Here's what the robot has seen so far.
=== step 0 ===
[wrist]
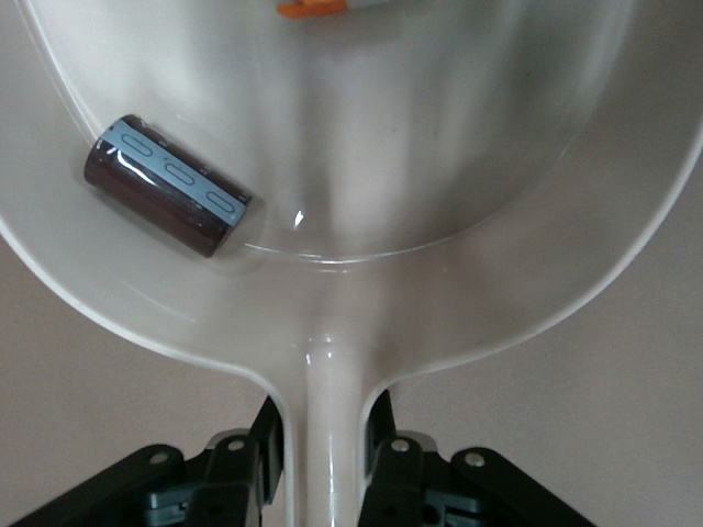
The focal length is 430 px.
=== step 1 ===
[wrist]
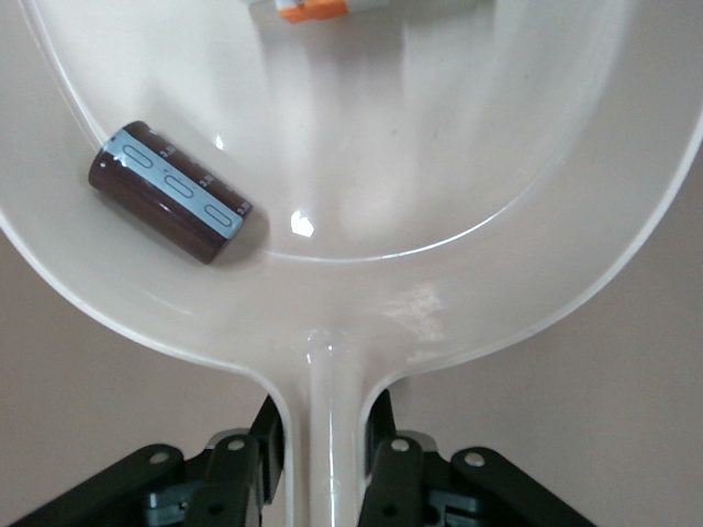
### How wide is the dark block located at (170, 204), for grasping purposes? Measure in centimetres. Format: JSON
{"result_cm": 3.1}

